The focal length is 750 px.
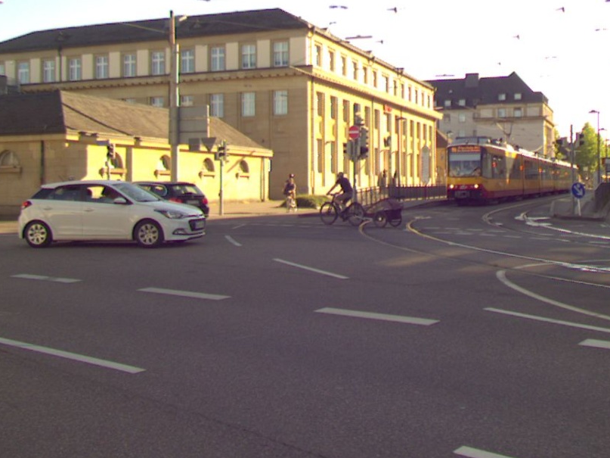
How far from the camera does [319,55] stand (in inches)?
2403

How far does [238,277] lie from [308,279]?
115 cm

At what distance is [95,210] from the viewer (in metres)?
16.5

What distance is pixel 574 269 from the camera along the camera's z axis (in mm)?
11405

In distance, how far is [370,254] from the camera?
46.5 ft

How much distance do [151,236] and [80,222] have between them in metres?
1.62

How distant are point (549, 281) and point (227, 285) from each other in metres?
4.34

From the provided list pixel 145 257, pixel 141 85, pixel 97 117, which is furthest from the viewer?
pixel 141 85

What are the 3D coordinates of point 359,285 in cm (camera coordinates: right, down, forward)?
(74, 73, 1012)

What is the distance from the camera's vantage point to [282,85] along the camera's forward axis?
5891 cm

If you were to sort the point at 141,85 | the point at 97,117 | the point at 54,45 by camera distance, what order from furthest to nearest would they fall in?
the point at 54,45, the point at 141,85, the point at 97,117

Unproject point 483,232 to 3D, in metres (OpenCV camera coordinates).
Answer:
(4.79, 0.10, 19.96)

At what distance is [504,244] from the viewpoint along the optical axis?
16127mm

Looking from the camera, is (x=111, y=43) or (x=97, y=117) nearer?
(x=97, y=117)

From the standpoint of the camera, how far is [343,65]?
217 feet

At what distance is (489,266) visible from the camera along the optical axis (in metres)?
11.9

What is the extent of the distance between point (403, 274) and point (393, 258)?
232 centimetres

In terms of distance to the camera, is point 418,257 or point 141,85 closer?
point 418,257

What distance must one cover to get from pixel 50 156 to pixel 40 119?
2398 mm

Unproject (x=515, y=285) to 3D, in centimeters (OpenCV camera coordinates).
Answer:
(274, 71, 970)

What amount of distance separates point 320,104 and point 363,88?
26.1ft

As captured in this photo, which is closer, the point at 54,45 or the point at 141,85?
the point at 141,85

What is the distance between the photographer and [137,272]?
40.0 ft
